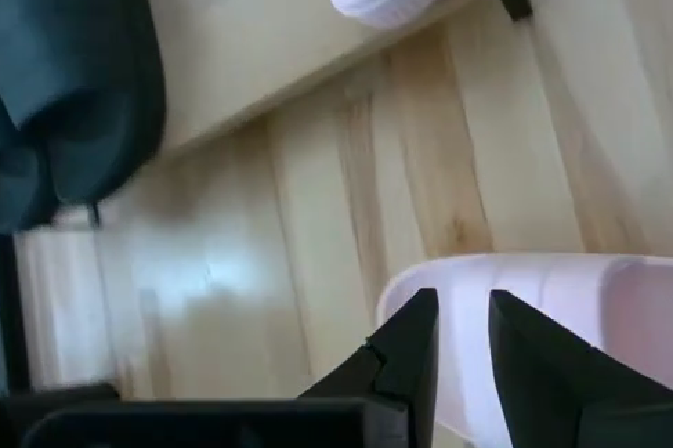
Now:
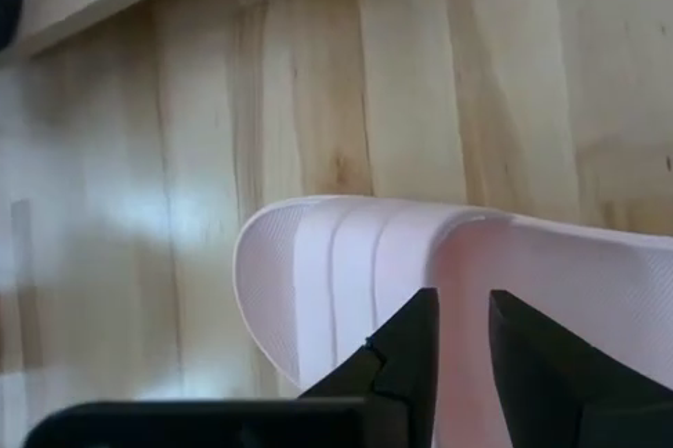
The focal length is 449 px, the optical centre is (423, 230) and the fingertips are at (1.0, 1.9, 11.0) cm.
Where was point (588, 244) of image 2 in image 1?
out of view
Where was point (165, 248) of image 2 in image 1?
[293, 317]
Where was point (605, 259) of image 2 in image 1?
out of view
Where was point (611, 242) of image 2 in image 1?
out of view
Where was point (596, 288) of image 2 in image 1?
out of view
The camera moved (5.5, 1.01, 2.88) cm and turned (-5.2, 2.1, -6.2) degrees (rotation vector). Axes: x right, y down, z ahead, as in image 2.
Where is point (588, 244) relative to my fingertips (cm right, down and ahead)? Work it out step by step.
Same point in image 1: out of view, so can't triangulate
Depth ≈ 17.0 cm
Right of the camera = (x − centre x) × depth / focal length = (588 − 423) × 17.0 / 449 = 6.2 cm
Down from the camera = (y − centre y) × depth / focal length = (244 − 230) × 17.0 / 449 = 0.5 cm
Offset = (right, down, depth) − fingertips = (6.2, 0.5, 17.0) − (1.0, 1.9, 11.0) = (5.2, -1.4, 6.0) cm
Between the fingers? no
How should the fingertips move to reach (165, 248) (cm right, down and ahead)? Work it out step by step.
Same point in image 1: (293, 317)
Lens distortion: small
With the camera's turn undone = (293, 317) rotated by (5.2, -2.1, 6.2) degrees = (270, 261)
Shift in x = 270 − 165 = 105 px
Pixels from centre = 270 − 423 = -153 px
Depth = (focal length × move right − pixels from centre × move ahead) / shift = (449 × 5.5 − (-153) × 2.88) / 105 = (2469.5 − (-440.64)) / 105 = 2910.14 / 105 = 27.7 cm
Right of the camera ≈ -16.1 cm
Down from the camera ≈ 1.1 cm
Offset = (right, down, depth) − fingertips = (-16.1, 1.1, 27.7) − (1.0, 1.9, 11.0) = (-17.1, -0.8, 16.7) cm
Between the fingers? no
